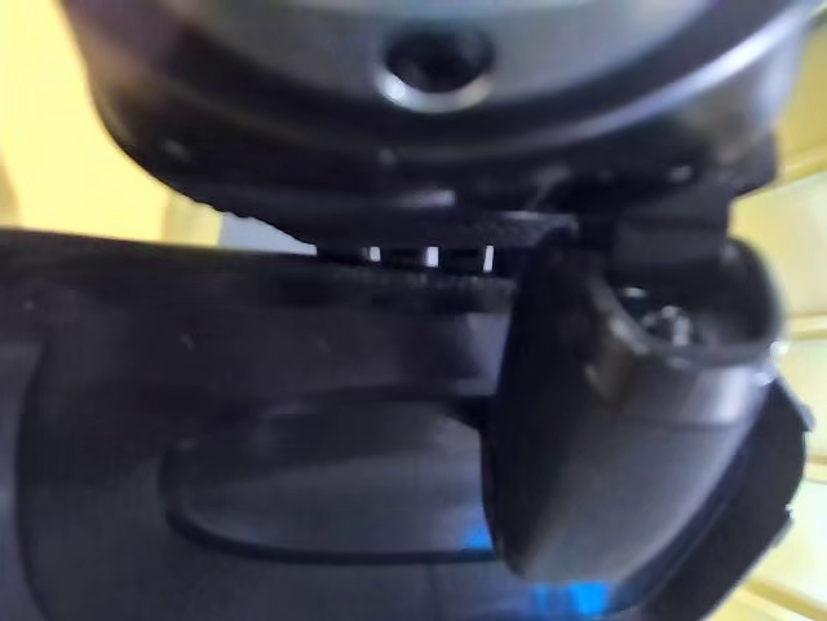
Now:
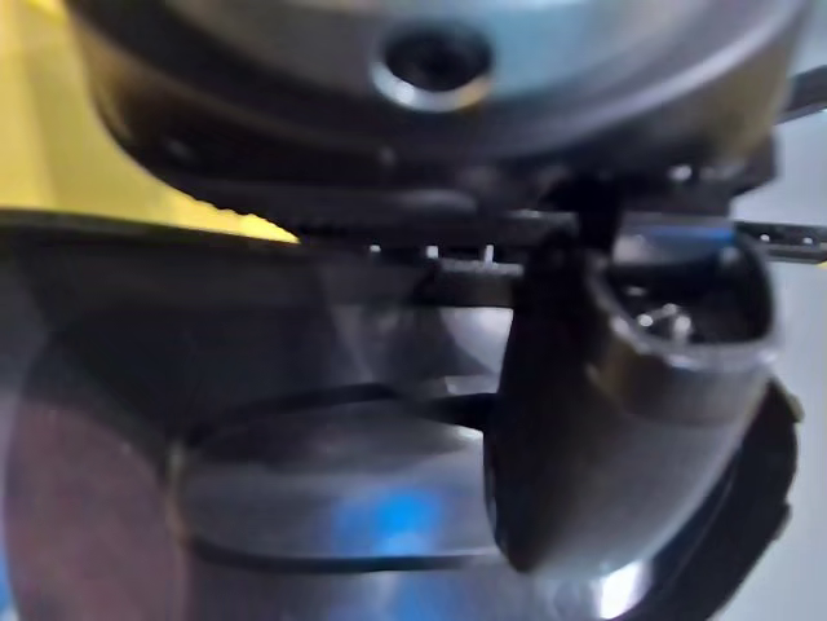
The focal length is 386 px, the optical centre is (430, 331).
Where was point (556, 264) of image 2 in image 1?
on the gripper
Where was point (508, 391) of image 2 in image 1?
on the gripper
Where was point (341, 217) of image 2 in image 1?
on the gripper
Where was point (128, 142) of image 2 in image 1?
on the gripper
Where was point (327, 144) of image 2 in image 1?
on the gripper
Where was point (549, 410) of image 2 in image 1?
on the gripper
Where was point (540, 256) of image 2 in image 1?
on the gripper
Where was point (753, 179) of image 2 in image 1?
on the gripper
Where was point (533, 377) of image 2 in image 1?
on the gripper
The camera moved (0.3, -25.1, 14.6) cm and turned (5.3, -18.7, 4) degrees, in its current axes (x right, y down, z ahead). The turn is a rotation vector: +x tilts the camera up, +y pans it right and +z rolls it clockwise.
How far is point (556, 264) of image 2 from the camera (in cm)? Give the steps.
Same point in image 1: it moves with the camera, so can't triangulate
Depth ≈ 5.8 cm
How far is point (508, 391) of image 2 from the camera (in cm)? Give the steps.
Same point in image 1: it moves with the camera, so can't triangulate
Depth ≈ 7.3 cm
